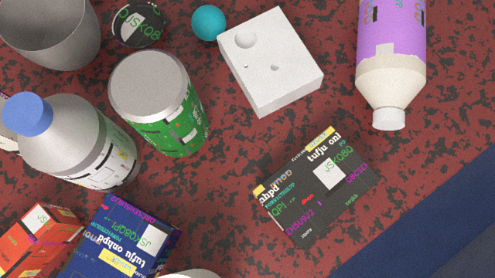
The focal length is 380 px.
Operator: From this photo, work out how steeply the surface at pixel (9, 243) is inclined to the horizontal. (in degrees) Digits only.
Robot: 0
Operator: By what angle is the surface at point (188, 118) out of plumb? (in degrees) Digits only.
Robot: 0
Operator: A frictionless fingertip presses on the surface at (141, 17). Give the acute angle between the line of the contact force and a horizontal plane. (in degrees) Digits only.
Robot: 90
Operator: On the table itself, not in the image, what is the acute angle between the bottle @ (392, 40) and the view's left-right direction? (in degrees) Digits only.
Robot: 83
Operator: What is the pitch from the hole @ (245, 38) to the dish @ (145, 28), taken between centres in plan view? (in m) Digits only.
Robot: 0.133
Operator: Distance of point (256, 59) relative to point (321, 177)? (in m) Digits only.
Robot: 0.143
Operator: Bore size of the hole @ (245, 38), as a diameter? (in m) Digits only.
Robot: 0.024
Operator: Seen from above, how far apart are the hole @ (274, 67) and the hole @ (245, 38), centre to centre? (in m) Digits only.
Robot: 0.047
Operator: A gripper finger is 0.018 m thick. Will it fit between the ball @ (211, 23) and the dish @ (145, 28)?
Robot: yes
